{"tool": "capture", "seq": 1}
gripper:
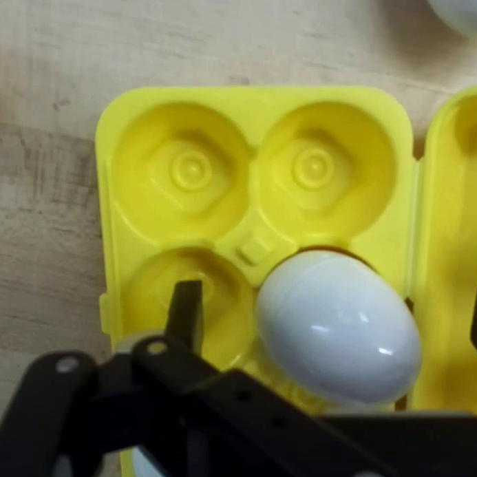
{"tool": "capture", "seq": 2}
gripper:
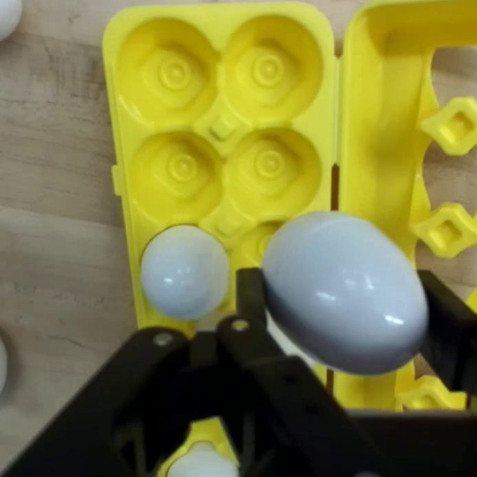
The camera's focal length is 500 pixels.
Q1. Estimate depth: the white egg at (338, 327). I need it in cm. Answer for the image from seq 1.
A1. About 15.1 centimeters

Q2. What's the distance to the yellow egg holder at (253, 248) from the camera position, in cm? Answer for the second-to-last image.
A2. About 16.7 centimeters

